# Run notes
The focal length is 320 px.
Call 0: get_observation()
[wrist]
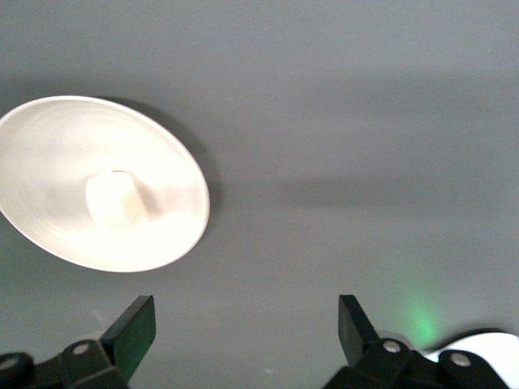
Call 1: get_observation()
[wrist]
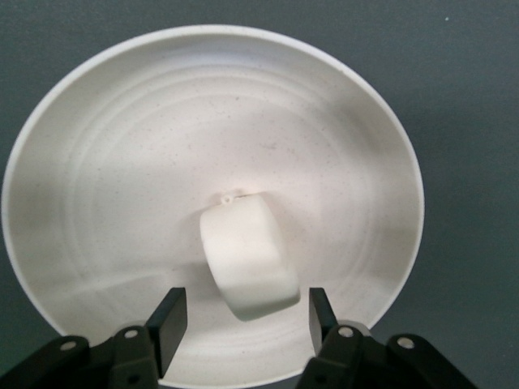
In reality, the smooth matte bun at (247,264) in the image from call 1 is 35 mm wide.
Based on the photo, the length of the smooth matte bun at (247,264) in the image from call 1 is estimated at 57 mm.
